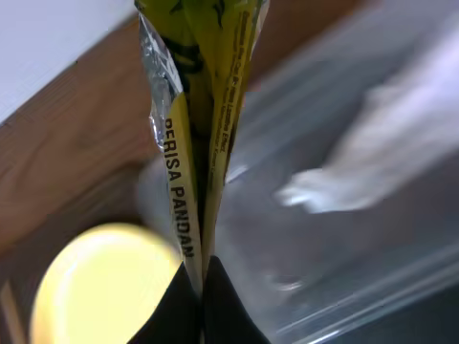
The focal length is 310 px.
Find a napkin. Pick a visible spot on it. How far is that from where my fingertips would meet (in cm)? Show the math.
Where the fingertips would meet: pixel (196, 284), depth: about 9.5 cm
Napkin: pixel (372, 163), depth: about 22.2 cm
Ahead = object depth - fingertip depth = 22.2 - 9.5 = 12.7 cm
Right of the fingertips: about 12.6 cm
Down from the fingertips: about -4.0 cm
Distance = sqrt(ahead^2 + right^2 + down^2) = sqrt(12.7^2 + 12.6^2 + (-4.0)^2) = 18.3 cm
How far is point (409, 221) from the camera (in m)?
0.226
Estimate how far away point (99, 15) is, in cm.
34.5
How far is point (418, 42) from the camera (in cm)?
24.5
